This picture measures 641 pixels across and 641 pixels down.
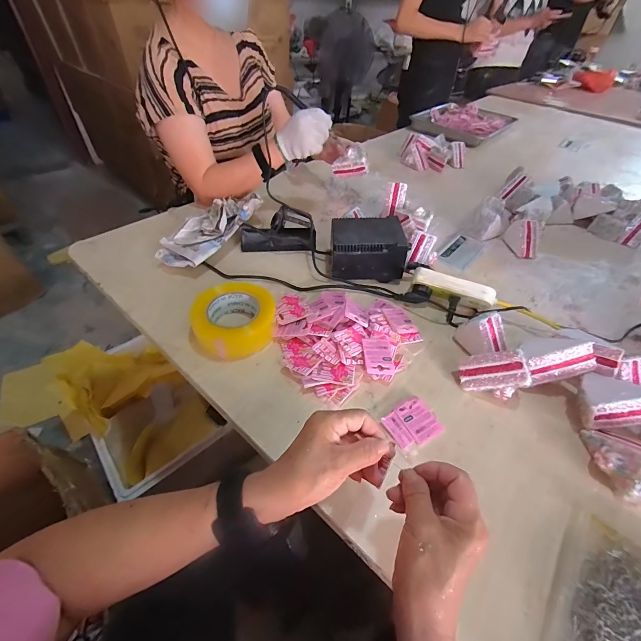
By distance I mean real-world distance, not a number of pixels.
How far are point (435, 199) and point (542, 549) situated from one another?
2.881ft

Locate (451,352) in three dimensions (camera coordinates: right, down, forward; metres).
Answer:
(0.219, 0.054, 0.540)

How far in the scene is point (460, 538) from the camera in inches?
9.68

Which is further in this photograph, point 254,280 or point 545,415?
point 254,280

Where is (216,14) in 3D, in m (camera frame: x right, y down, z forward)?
(-0.246, -0.724, 0.764)

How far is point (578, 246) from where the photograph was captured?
2.793 feet

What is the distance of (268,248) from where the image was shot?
726 mm

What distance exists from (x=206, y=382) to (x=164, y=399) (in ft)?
2.177

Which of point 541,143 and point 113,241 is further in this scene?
point 541,143

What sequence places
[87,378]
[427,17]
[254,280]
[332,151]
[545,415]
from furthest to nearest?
[427,17]
[87,378]
[332,151]
[254,280]
[545,415]

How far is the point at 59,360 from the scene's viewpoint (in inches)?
37.07

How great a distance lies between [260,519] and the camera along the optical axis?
272mm

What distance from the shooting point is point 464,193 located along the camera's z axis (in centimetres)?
103.0

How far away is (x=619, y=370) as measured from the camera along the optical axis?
473 mm

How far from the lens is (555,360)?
0.462m

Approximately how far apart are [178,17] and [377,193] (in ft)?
2.154

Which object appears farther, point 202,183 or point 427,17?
point 427,17

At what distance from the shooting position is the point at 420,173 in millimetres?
1118

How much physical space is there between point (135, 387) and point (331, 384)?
36.33 inches

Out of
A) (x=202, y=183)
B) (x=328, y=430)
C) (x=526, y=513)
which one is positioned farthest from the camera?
(x=202, y=183)

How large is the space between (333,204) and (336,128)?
114.2cm

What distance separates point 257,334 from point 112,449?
64.1 centimetres

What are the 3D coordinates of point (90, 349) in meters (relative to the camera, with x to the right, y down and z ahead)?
(-0.720, 0.090, 1.011)
